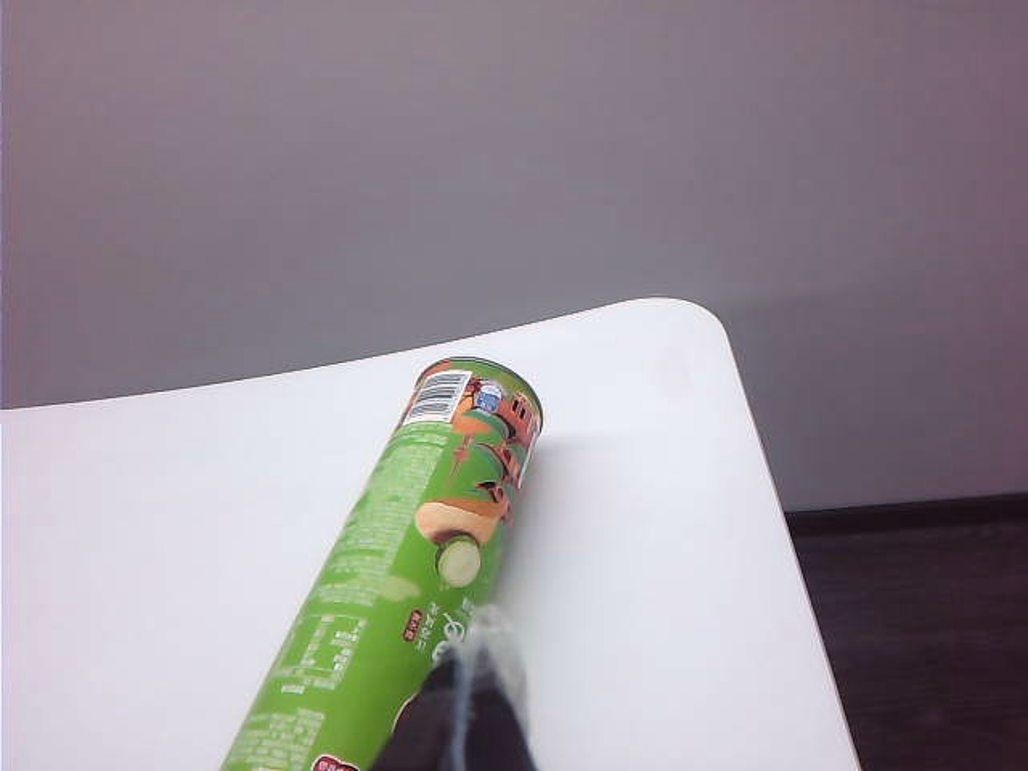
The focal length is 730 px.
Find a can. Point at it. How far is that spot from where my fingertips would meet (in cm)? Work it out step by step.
Where the fingertips would meet: pixel (454, 667), depth ≈ 9.6 cm
Can: pixel (412, 562), depth ≈ 27.4 cm
Ahead = object depth - fingertip depth = 27.4 - 9.6 = 17.8 cm
Right of the fingertips ≈ -3.3 cm
Down from the fingertips ≈ 3.0 cm
Total distance = √(ahead² + right² + down²) = √(17.8² + (-3.3)² + 3.0²) = 18.4 cm
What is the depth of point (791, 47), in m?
0.630
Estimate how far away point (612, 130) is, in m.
0.690
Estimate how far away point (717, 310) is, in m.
0.831
